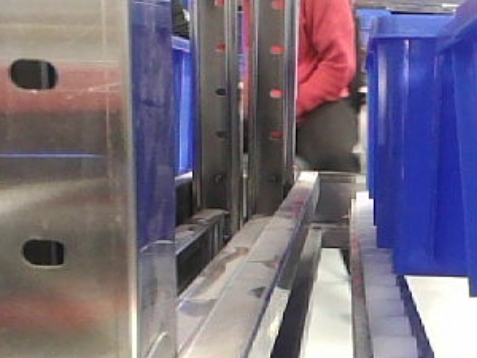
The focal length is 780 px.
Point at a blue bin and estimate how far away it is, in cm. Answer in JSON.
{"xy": [414, 134], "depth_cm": 52.4}
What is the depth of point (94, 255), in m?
0.22
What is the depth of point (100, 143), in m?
0.22
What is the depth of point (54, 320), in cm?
22.9
